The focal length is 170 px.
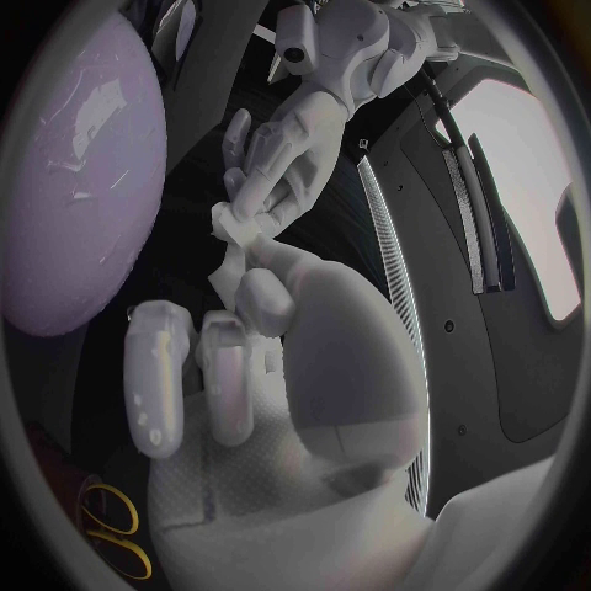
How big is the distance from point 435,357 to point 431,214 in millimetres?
1227

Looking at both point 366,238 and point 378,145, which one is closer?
point 366,238

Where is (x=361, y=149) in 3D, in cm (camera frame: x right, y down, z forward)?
(130.0, -215.0, 243.5)

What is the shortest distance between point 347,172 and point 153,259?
2.396m

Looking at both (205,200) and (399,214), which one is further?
(399,214)

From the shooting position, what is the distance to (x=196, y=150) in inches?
27.76

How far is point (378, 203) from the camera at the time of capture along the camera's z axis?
6.522 feet

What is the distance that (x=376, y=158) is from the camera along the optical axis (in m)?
2.272

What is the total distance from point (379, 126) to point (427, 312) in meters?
2.693

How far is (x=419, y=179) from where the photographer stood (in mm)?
1531

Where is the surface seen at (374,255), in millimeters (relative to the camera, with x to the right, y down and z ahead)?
(902, -342, 1620)

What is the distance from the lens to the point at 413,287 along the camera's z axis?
4.741 ft

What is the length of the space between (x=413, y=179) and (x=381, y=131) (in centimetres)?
127.7

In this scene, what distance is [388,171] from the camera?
2.000m

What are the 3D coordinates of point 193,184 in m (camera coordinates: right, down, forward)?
(-0.473, -0.436, 0.658)

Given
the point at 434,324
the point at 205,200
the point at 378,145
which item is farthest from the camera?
the point at 378,145

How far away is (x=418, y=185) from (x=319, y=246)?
169.8 cm

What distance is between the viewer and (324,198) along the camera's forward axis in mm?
1358

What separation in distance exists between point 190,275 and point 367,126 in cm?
329.8

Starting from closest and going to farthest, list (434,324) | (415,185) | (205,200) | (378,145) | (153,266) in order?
(153,266), (205,200), (434,324), (415,185), (378,145)

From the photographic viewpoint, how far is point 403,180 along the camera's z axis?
1751 millimetres

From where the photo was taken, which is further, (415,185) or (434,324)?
(415,185)

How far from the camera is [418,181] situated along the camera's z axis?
1546 mm
